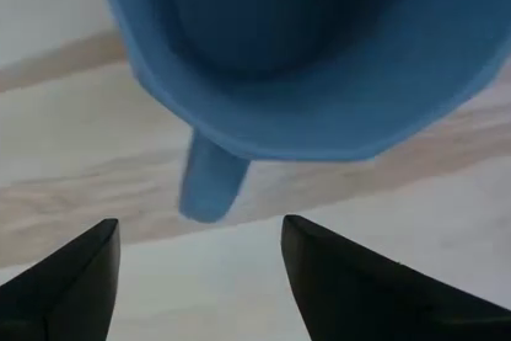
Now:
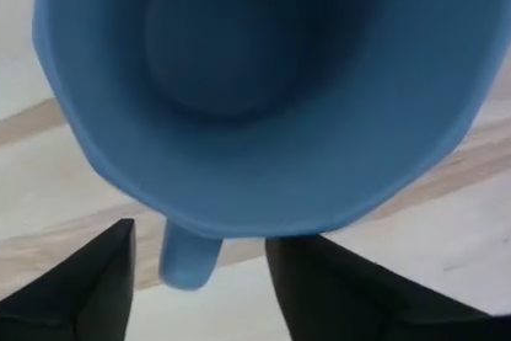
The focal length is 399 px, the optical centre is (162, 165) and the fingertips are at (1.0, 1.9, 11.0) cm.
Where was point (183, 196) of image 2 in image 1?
[217, 114]
